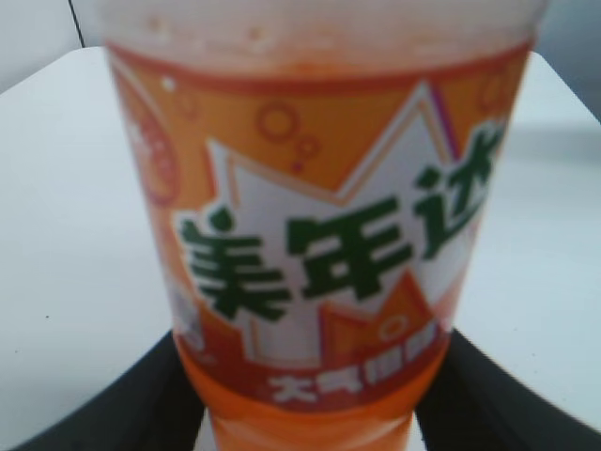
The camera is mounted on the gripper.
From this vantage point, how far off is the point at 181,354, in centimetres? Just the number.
9.1
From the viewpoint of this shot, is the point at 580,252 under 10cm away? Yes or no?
no
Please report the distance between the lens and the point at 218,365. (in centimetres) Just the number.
7.5
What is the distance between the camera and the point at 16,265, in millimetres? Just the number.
275
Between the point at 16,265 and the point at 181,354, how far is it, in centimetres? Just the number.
23.3
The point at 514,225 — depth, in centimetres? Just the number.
29.0
